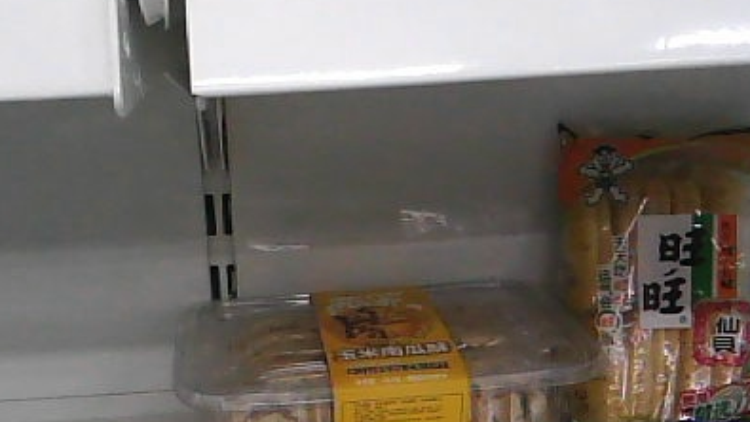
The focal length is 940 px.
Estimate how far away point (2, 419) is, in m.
0.667
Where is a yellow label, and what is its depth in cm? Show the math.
Position in the image: (401, 381)
Endpoints: (335, 403), (470, 385)
Span in the image = √((470 − 335)² + (403 − 385)²) = 136 px
Actual span ≈ 7.3 cm
Depth = focal length × actual span ÷ span in the image = 940 × 7.3 ÷ 136 = 50.5 cm
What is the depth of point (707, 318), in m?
0.584
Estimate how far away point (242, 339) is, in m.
0.571
